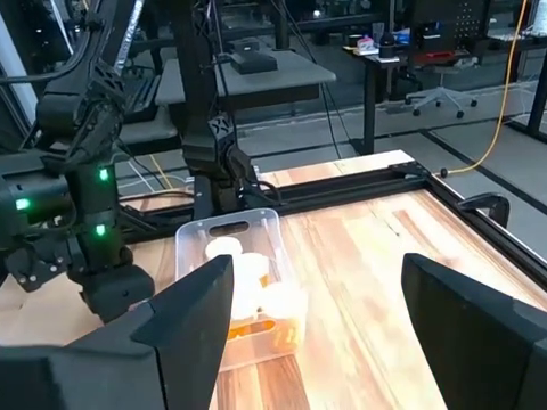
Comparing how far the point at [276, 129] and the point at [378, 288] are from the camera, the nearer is the point at [378, 288].
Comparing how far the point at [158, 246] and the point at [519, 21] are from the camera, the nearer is the point at [158, 246].
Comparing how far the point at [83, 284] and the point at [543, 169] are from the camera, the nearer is the point at [83, 284].
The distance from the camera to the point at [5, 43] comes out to 2.8 metres.
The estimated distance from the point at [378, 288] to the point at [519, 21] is 2.6 metres.
